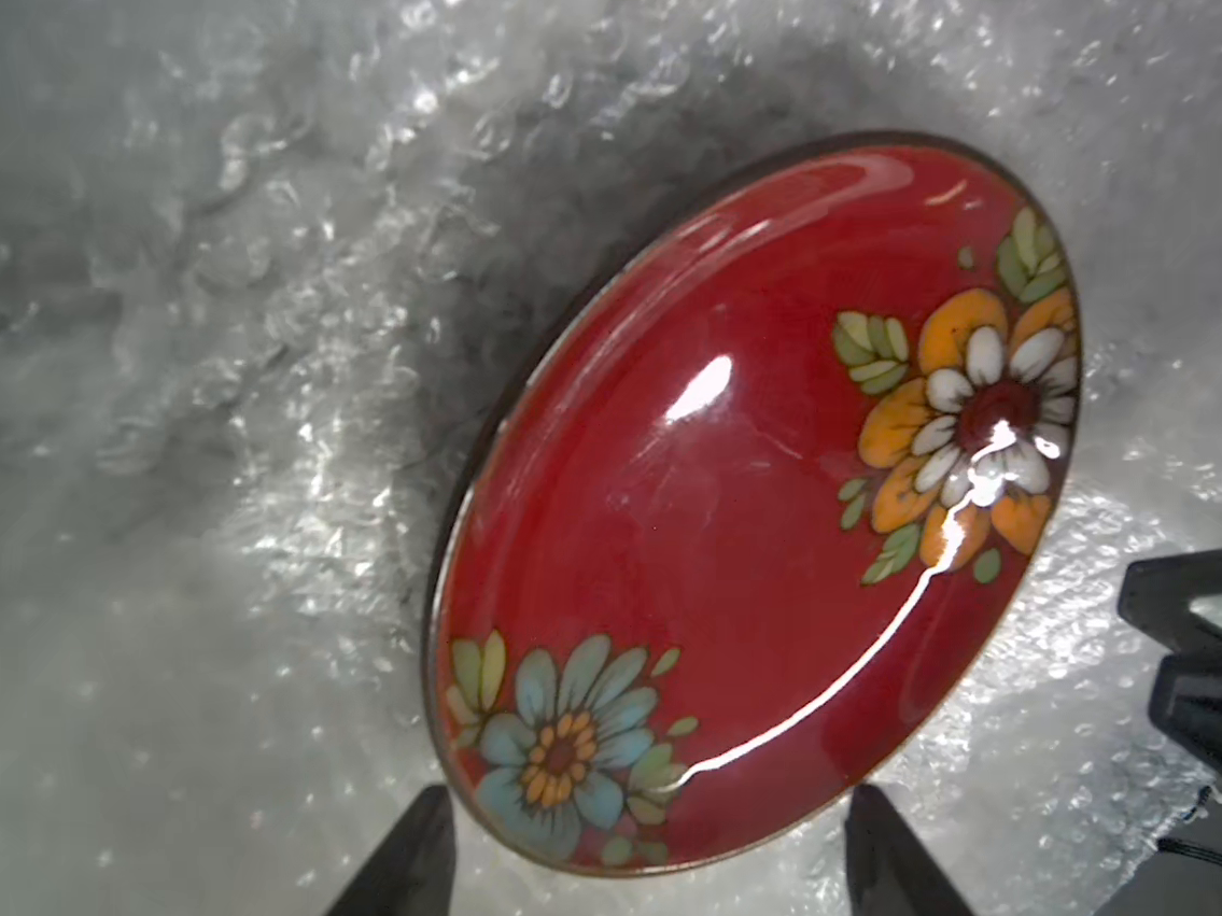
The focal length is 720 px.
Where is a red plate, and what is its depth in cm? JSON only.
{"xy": [767, 482], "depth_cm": 15.0}
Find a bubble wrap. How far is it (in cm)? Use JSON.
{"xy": [135, 100], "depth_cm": 8.8}
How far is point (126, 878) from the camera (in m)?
0.129
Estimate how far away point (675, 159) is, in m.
0.124
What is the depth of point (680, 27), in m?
0.116
